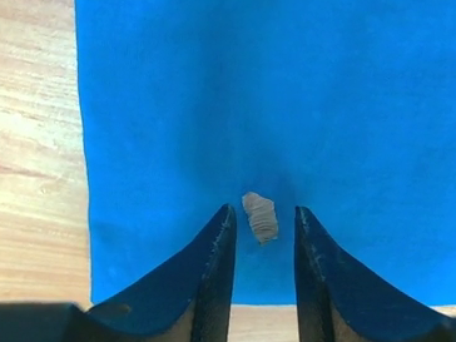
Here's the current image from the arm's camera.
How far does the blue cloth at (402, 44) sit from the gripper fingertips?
6.6 cm

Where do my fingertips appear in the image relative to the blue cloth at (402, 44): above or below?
below

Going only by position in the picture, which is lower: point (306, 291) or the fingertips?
point (306, 291)

